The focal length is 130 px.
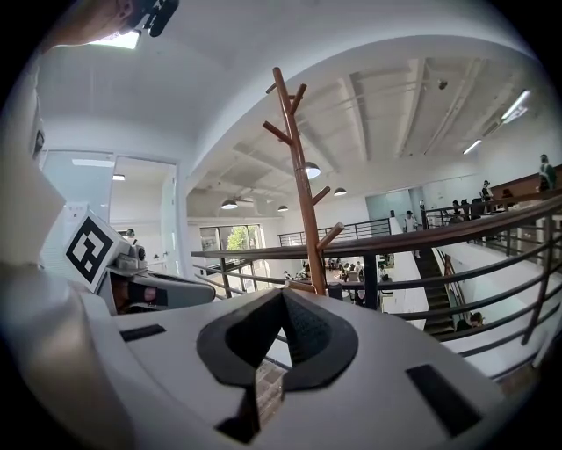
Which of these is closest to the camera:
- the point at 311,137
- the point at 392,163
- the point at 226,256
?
the point at 226,256

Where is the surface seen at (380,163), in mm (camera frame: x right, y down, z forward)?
(4067, -2541, 4519)

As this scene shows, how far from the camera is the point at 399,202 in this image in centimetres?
439.9

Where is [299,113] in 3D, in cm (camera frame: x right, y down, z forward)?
(37.4, -262.8, 261.9)

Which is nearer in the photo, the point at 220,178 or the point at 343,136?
the point at 343,136

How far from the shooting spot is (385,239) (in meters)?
0.499

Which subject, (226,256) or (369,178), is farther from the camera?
(369,178)

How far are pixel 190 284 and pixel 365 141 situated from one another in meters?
5.557

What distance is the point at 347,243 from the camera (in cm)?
60.2

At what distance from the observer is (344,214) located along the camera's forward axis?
5.561 meters

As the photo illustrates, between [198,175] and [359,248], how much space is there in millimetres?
2275

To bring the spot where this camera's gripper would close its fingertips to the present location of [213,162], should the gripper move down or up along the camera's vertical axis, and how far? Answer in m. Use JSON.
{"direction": "up", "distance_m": 0.895}

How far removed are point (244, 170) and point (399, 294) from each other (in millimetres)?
6414

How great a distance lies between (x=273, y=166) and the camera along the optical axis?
4189mm

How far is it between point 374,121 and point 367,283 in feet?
15.080

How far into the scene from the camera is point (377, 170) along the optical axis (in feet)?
15.263

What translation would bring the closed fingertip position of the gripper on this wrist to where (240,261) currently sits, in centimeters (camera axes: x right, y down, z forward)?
(-208.3, 177.4, 600.6)

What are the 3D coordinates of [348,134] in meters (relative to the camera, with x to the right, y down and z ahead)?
(2.030, -2.812, 3.439)

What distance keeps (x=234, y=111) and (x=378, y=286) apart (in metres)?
1.879

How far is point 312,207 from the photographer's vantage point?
1.046 feet

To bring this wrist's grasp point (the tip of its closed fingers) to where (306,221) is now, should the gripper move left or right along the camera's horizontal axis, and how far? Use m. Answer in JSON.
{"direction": "right", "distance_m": 0.064}

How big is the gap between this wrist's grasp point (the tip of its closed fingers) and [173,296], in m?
0.115

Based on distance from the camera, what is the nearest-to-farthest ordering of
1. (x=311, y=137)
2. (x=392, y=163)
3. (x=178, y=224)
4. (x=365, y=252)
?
(x=365, y=252) < (x=178, y=224) < (x=311, y=137) < (x=392, y=163)

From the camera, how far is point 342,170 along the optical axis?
543.3 centimetres

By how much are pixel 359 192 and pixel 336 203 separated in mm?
1117

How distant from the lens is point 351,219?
541.5 centimetres

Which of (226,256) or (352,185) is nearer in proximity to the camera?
(226,256)
